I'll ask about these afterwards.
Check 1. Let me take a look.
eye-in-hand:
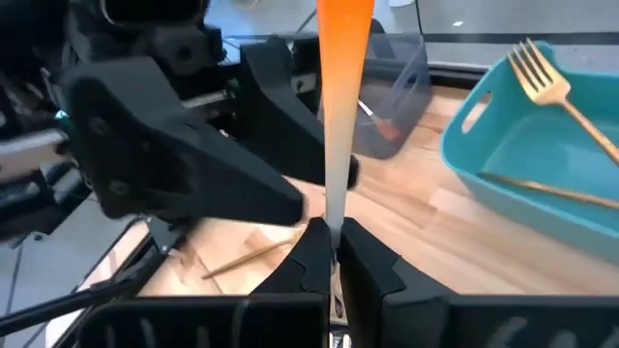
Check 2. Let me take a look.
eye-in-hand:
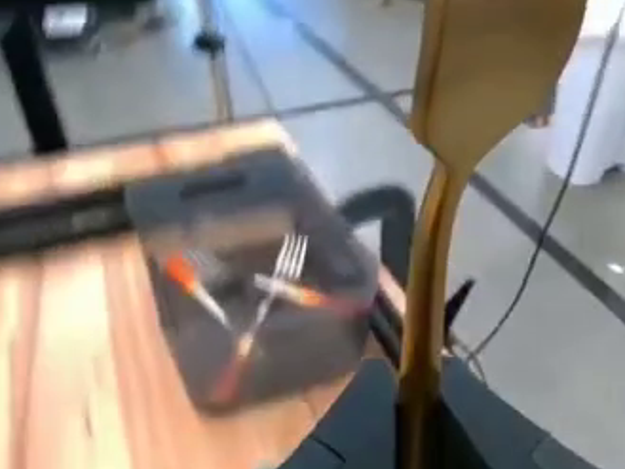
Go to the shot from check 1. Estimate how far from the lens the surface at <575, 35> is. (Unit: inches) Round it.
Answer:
50
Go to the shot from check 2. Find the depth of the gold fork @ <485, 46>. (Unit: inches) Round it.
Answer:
3
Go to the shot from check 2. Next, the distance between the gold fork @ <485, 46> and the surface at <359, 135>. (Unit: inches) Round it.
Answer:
100
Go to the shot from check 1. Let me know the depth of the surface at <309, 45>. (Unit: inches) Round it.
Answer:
7
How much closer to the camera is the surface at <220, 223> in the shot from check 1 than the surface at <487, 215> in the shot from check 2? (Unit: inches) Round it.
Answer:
61
